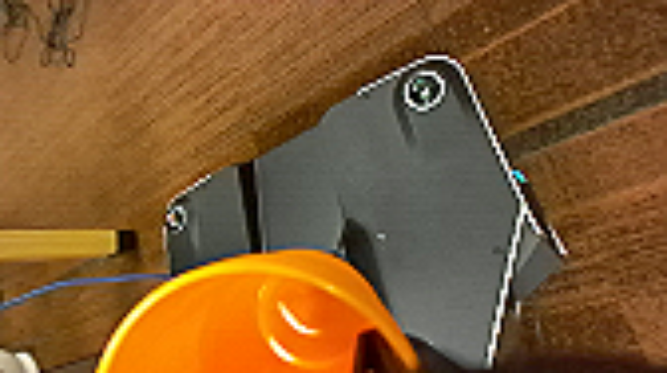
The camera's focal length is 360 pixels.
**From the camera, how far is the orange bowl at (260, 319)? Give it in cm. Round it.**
Depth: 15 centimetres.

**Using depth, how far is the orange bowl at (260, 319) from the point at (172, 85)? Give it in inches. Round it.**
Straight line: 48 inches.

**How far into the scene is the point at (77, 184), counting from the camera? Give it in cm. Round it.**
That's 143 centimetres.

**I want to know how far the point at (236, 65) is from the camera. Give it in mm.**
The point at (236, 65) sits about 1049 millimetres away.

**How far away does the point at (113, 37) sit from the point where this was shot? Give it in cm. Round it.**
Around 138 centimetres.

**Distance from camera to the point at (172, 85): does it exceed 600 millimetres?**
yes

